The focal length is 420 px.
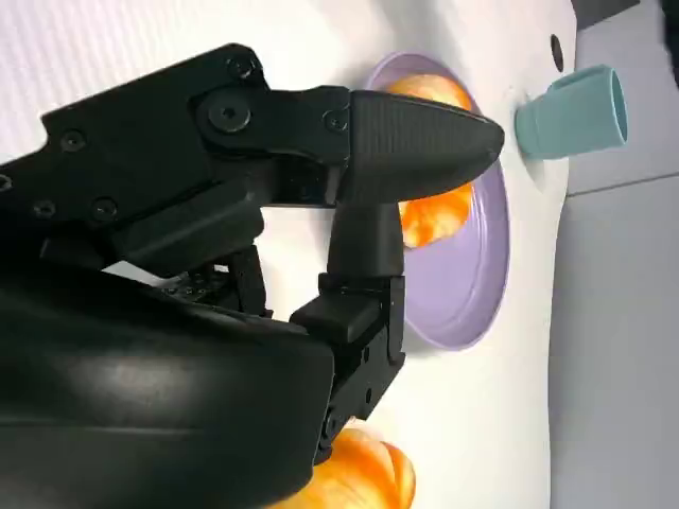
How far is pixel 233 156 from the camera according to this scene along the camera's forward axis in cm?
7.5

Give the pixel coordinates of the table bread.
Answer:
(361, 478)

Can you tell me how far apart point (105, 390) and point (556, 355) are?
557 mm

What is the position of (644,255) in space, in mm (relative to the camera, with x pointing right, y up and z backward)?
(371, -3, -499)

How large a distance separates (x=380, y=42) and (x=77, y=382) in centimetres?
31.9

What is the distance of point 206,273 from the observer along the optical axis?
0.430 feet

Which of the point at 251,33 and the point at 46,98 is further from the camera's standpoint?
the point at 251,33

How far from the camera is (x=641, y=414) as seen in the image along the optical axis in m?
0.429

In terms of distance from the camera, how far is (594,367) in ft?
1.565

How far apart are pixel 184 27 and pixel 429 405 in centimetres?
28.2

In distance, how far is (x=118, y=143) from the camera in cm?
6.7

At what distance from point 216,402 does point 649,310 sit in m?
0.552

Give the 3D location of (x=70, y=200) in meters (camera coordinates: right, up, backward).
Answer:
(-0.043, 0.008, -0.066)

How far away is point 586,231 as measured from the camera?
1.842 feet

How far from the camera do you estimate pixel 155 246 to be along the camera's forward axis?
6.9cm

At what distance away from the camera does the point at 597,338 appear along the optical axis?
0.489 metres

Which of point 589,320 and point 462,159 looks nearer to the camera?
point 462,159

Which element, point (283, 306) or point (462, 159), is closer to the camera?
point (462, 159)
